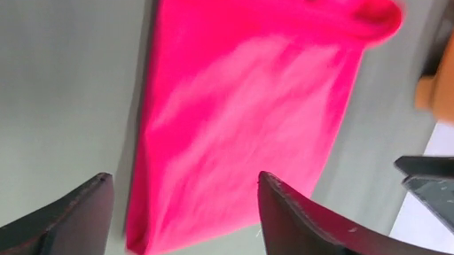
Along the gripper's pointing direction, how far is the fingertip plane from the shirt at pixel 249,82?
0.109 meters forward.
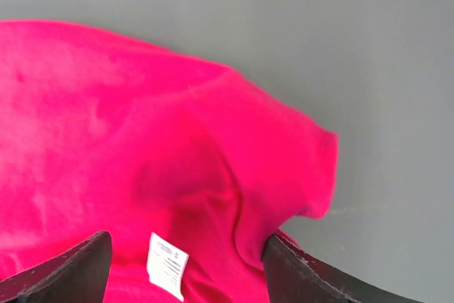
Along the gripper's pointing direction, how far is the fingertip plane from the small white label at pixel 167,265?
0.006 meters forward.
